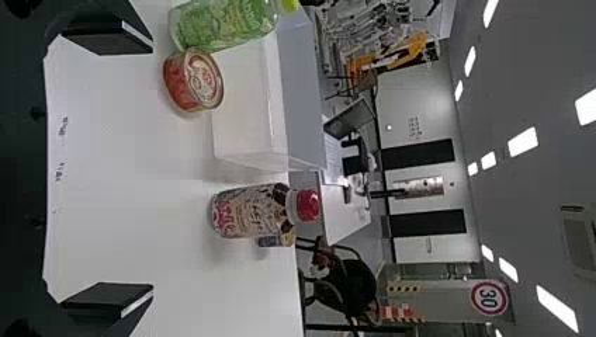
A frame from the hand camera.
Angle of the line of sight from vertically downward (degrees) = 70
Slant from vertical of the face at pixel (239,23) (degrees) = 10
